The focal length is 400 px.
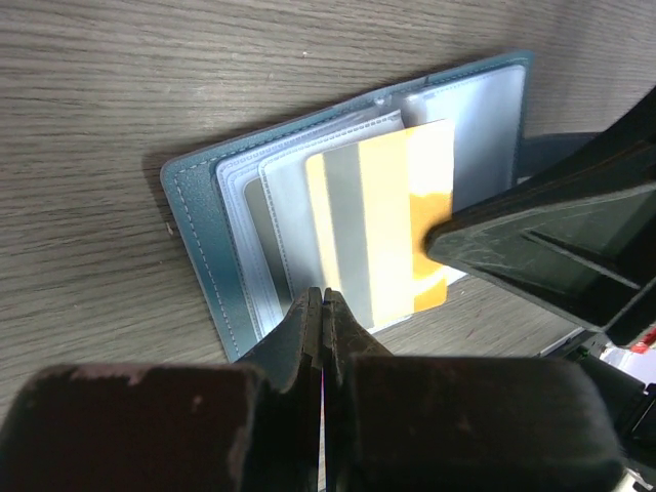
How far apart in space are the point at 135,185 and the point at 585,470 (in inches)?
4.41

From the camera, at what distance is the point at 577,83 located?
0.223 m

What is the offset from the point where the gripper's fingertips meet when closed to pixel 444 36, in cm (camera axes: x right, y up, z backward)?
(4.8, 9.9, -0.4)

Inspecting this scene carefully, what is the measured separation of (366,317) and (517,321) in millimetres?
191

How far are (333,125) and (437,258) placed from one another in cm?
6.5

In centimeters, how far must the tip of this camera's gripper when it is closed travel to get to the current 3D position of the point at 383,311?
3.4

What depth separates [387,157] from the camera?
13.8cm

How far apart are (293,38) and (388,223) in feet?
0.229

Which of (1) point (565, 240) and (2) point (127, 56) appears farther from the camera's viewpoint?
(1) point (565, 240)

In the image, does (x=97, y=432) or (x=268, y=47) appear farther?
(x=268, y=47)

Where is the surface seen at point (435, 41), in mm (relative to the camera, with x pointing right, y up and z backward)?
(40, 78, -151)

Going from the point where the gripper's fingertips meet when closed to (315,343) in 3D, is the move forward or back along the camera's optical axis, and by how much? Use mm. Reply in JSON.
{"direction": "back", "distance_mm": 58}

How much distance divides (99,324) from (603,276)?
183mm

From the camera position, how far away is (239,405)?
3.2 cm

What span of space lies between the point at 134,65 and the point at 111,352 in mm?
83

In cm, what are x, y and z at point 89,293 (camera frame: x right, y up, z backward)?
(-6.7, -1.3, -11.2)

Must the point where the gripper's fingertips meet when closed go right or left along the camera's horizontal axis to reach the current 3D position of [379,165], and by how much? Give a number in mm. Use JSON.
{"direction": "right", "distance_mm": 21}

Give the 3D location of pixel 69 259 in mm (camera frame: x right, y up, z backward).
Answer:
(-69, -3, -106)

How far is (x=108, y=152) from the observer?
4.01 inches

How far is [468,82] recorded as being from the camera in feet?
0.517

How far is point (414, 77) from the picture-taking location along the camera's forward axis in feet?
0.499

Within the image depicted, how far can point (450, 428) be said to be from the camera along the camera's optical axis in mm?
31

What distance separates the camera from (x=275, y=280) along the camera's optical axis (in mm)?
143

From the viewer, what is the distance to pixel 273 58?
0.386ft

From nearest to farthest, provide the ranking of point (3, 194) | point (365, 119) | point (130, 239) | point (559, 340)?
point (3, 194)
point (130, 239)
point (365, 119)
point (559, 340)

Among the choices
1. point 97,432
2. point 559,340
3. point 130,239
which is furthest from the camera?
point 559,340
